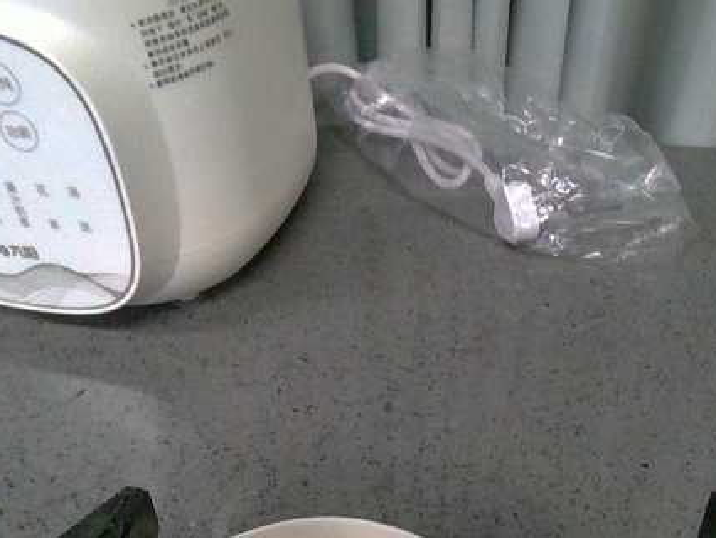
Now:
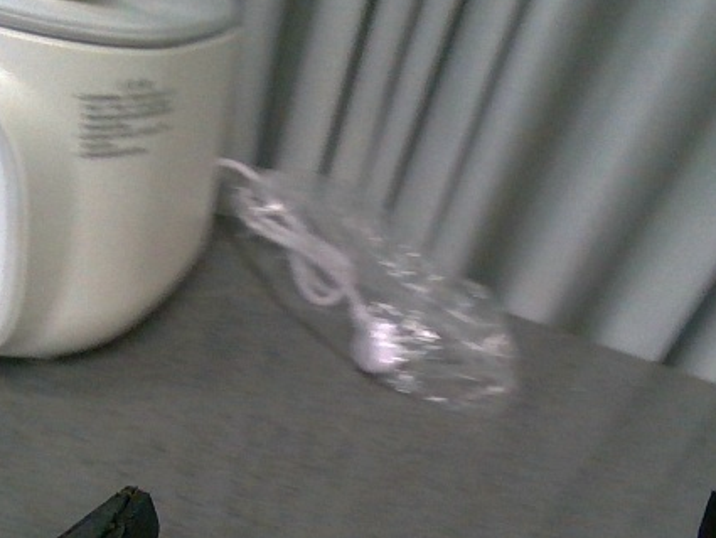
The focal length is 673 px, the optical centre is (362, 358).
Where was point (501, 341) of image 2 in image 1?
[656, 173]
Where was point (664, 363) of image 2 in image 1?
out of view
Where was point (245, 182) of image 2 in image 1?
[350, 84]
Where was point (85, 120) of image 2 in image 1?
[149, 47]
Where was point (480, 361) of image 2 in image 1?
[637, 201]
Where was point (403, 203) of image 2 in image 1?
[521, 53]
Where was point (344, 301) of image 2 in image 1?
[475, 175]
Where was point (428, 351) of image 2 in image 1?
[573, 203]
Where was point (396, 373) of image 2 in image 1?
[544, 236]
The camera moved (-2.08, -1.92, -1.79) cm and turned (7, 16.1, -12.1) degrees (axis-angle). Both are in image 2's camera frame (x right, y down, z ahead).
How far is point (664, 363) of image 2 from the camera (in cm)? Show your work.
Same point in image 1: out of view, so can't triangulate
Depth ≈ 59.2 cm
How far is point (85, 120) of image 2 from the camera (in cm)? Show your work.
Same point in image 1: (149, 47)
Lens distortion: small
Corrected for the turn = (149, 47) rotated by (-7, -16.1, 12.1) degrees = (6, 51)
Shift in x = 6 - 85 = -79 px
Pixels from centre = 6 - 362 = -356 px
Depth = (focal length · move right - pixels from centre · move ahead) / shift = (673 · (-2.08) - (-356) · (-1.79)) / (-79) = (-1399.84 - 637.24) / (-79) = -2037.08 / (-79) = 25.8 cm
